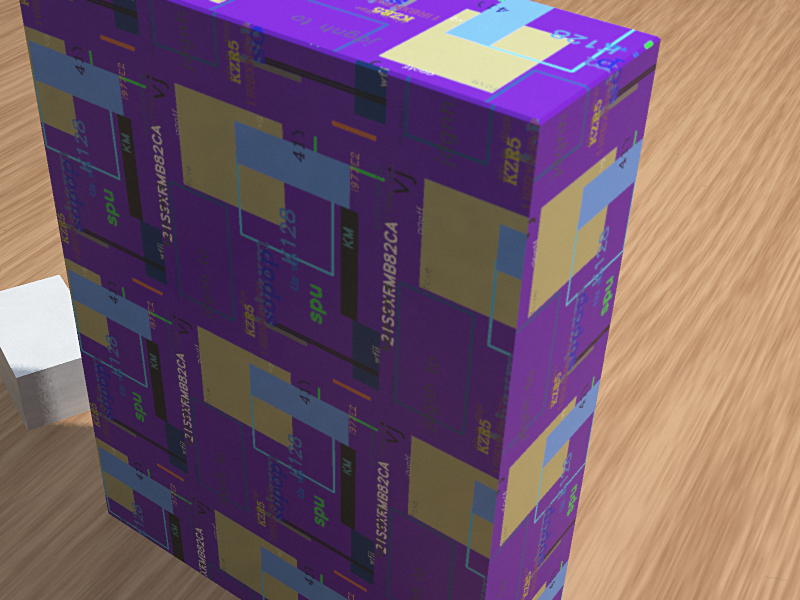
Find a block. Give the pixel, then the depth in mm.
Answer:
(41, 352), 465 mm

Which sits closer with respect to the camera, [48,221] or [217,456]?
[217,456]

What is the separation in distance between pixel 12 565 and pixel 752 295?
0.369 metres

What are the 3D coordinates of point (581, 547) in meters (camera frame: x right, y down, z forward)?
(0.069, 0.094, 0.426)

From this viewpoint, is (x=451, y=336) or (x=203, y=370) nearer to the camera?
(x=451, y=336)

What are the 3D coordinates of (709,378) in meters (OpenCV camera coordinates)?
(0.141, 0.036, 0.511)

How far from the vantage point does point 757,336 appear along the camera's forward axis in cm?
53.7

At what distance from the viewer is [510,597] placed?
1.095 feet

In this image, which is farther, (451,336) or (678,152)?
(678,152)

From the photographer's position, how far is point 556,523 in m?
0.345

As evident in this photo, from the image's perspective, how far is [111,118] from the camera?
0.312 metres

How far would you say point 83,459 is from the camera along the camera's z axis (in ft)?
1.496

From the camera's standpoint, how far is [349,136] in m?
0.261

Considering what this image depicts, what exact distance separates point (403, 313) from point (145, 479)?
0.164 meters

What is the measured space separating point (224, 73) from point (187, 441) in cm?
14.2

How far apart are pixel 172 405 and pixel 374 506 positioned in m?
0.082

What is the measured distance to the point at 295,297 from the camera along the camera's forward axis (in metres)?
0.301

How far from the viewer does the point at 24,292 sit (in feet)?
1.636
